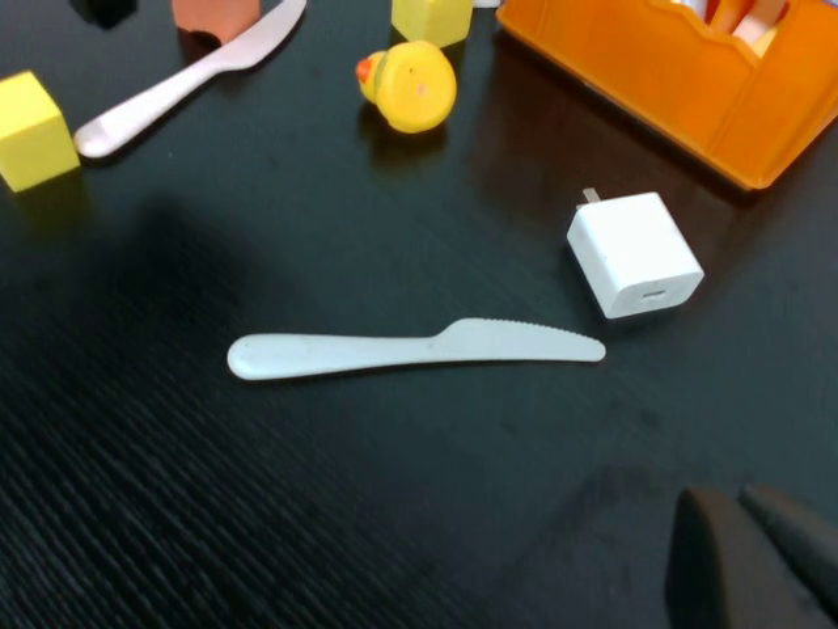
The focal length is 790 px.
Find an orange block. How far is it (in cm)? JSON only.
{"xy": [240, 19], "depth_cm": 47.0}
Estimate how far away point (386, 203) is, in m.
0.421
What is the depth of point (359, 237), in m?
0.407
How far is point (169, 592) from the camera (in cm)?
30.6
